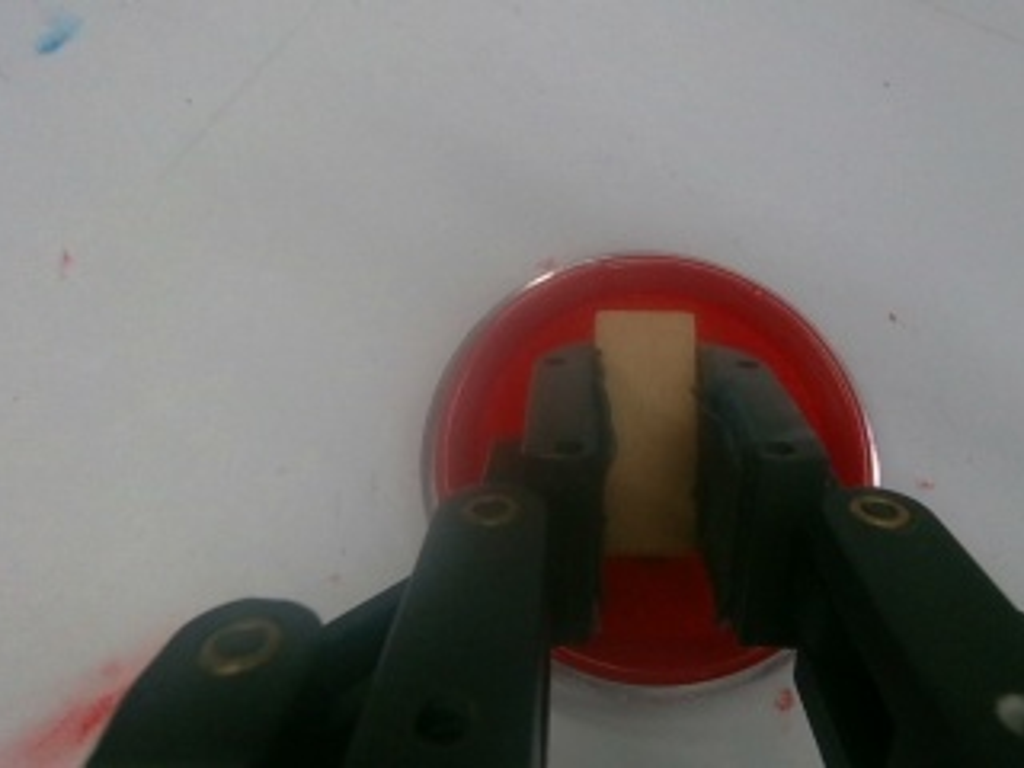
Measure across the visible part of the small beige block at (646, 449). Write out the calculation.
Real span ~ 3.5 cm
Opposite edges: (646, 312), (646, 555)
Span in the image = 555 - 312 = 243 px
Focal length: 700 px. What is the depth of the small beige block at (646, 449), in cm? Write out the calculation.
Depth = focal length * real span / span in the image = 700 * 3.5 / 243 = 10.1 cm
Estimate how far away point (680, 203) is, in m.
0.15
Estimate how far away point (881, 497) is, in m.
0.08
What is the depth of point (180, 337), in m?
0.14
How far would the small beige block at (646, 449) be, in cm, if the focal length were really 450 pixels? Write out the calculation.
Depth = focal length * real span / span in the image = 450 * 3.5 / 243 = 6.5 cm
